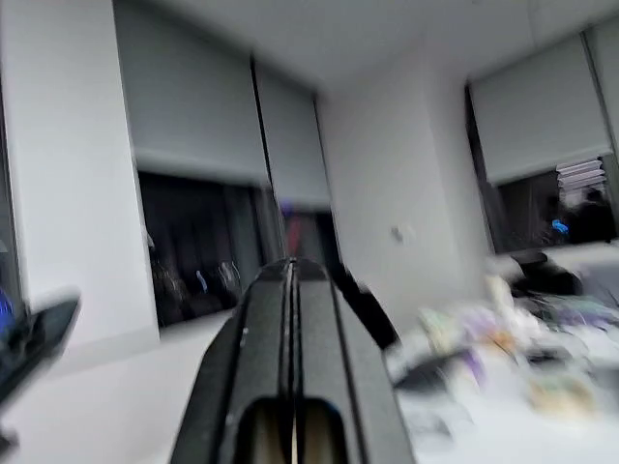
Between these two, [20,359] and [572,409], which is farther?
[572,409]

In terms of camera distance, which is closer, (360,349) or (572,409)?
(360,349)

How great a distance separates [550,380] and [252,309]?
0.96m

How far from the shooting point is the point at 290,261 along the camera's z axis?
0.09m

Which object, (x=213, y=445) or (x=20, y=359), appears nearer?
(x=213, y=445)

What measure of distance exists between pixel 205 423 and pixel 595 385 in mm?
1078

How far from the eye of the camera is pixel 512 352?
3.437 ft

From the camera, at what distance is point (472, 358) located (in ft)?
3.01

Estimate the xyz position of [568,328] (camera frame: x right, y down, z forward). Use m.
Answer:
(1.058, 0.311, 1.157)

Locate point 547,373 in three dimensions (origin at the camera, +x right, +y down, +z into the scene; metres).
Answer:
(0.721, 0.362, 0.853)

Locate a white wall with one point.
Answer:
(58, 173)

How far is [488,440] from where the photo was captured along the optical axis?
0.61 metres

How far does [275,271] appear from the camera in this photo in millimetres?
83

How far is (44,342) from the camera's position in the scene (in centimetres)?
15.7

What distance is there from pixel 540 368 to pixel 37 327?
118.2 cm

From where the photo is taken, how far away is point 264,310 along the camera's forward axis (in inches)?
2.77

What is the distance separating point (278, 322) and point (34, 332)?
0.17m

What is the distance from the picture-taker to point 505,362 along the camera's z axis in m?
0.99

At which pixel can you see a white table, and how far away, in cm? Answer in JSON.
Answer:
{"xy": [543, 431], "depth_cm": 60.8}
